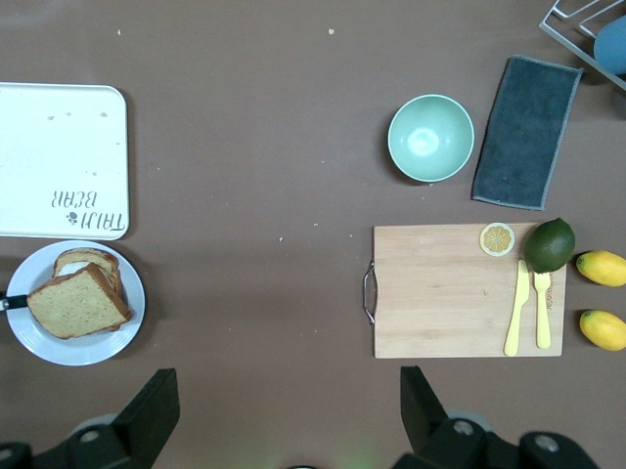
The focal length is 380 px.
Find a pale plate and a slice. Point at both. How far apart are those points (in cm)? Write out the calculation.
Pale plate: at (96, 347), depth ≈ 68.0 cm
Slice: at (76, 305), depth ≈ 61.2 cm
Difference in the image plane ≈ 8.9 cm
Depth difference = 68.0 - 61.2 = 6.8 cm
Straight-line distance = √(difference in the image plane² + depth difference²) = √(8.9² + 6.8²) = 11.2 cm
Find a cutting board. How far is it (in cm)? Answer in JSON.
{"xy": [446, 293], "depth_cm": 65.2}
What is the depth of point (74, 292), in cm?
60.3
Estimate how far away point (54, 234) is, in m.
0.680
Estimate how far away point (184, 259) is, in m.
0.678
